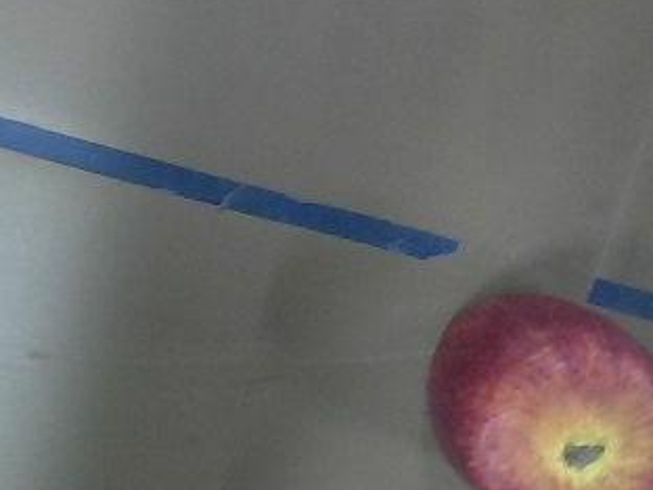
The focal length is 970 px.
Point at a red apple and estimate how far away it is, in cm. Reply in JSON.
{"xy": [555, 413], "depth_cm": 29.7}
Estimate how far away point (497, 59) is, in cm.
32.9
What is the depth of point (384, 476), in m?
0.36
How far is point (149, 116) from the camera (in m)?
0.33
